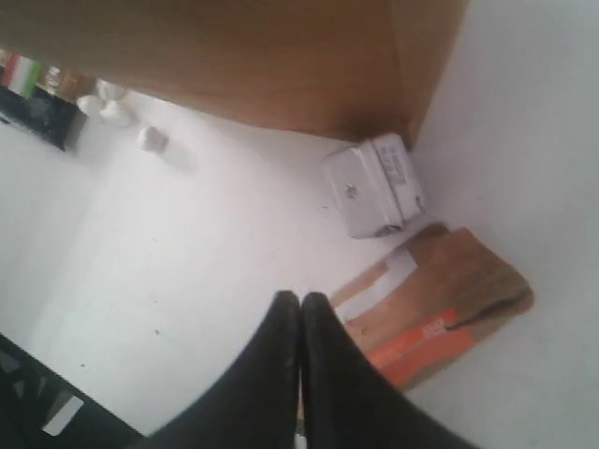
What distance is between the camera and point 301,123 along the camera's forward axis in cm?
29.7

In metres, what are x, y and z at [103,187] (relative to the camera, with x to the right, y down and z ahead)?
(-0.164, -0.014, 0.391)

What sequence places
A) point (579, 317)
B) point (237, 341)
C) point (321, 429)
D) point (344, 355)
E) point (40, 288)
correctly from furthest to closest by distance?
point (40, 288) > point (237, 341) > point (579, 317) > point (344, 355) > point (321, 429)

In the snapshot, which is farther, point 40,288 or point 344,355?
point 40,288

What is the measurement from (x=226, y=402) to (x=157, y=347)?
33.6 centimetres

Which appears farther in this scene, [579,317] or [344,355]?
[579,317]

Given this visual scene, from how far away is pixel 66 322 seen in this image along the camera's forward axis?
1.300 ft

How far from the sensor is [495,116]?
322mm

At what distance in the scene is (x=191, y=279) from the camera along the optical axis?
1.219 ft

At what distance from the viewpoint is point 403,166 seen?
23.8 cm

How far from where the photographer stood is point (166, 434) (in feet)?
0.198

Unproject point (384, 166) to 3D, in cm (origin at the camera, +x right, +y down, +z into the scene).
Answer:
(4.4, -2.0, 23.8)

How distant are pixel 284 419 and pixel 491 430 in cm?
31.4

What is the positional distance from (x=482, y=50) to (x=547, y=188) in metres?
0.105

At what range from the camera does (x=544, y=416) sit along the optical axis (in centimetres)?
31.2

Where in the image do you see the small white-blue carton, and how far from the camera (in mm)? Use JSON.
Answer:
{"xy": [374, 187], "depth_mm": 237}

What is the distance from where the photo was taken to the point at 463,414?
1.061ft

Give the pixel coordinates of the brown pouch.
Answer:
(440, 310)

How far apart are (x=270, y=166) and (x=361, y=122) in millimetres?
111
